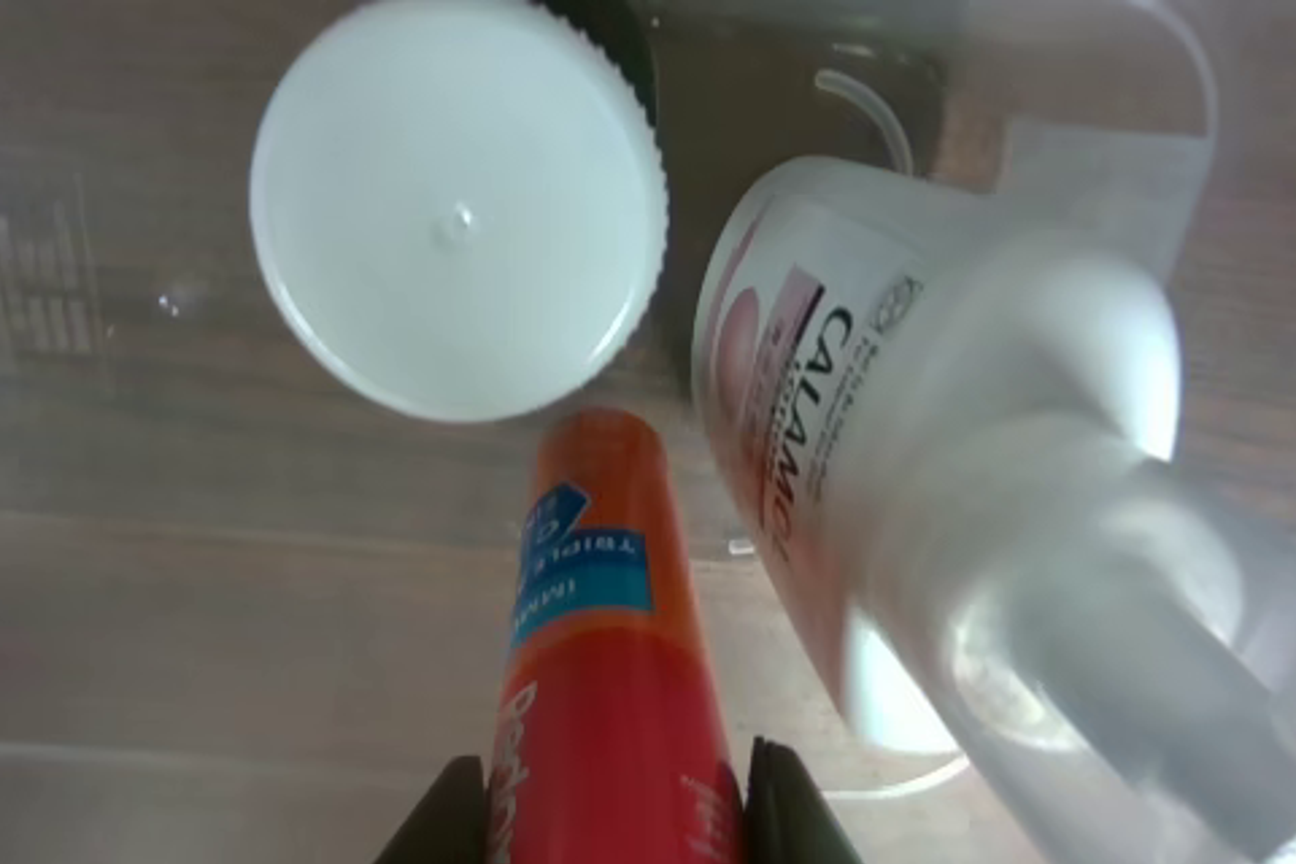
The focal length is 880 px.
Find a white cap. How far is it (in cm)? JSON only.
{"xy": [457, 176], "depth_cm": 5.9}
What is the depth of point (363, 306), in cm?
6.3
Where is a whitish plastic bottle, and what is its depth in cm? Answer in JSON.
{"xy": [1178, 679], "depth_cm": 6.4}
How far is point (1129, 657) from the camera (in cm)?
6.6
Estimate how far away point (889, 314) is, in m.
0.091
